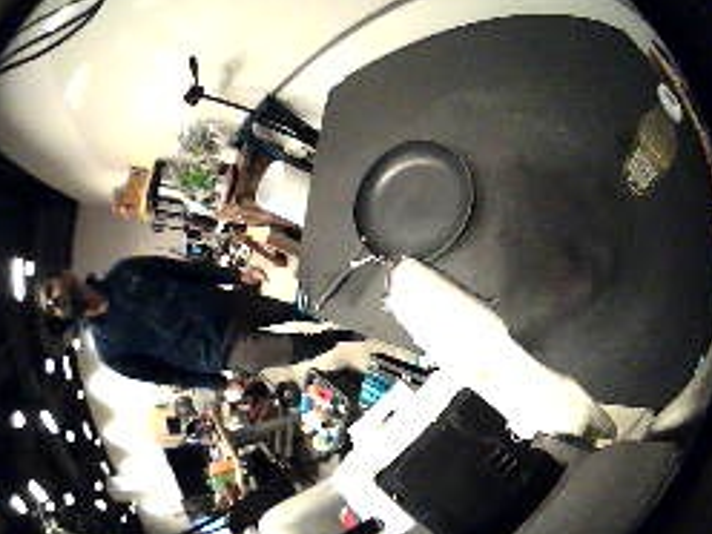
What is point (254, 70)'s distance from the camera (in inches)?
25.83

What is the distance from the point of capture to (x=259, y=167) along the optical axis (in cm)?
127.4

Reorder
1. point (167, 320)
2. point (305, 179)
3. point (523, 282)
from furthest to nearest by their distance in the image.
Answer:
1. point (305, 179)
2. point (167, 320)
3. point (523, 282)

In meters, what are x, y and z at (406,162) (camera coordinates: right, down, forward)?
(0.119, -0.242, 0.482)

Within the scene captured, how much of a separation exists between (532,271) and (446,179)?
23.9cm

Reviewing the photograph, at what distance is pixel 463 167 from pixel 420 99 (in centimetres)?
28.0

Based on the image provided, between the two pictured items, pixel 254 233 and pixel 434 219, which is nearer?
pixel 434 219

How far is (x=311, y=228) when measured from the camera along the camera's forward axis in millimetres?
704

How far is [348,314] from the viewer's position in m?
0.557

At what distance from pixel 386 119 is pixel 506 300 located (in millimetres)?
537

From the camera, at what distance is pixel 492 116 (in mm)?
359

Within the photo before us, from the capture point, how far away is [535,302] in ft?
0.989

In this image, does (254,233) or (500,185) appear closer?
(500,185)

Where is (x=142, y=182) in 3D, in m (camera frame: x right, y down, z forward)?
(-2.002, -0.812, 1.435)

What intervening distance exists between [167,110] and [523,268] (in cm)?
167.2

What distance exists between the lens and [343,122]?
667 mm

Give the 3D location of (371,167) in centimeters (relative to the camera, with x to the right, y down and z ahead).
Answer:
(4.1, -23.8, 50.9)

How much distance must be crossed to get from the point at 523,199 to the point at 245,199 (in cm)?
134.0

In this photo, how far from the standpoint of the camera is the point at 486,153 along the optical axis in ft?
1.218

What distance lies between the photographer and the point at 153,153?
49.07 inches

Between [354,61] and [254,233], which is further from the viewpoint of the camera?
[254,233]

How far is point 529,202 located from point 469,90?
30.0cm

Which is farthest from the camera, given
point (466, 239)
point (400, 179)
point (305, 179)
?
point (305, 179)
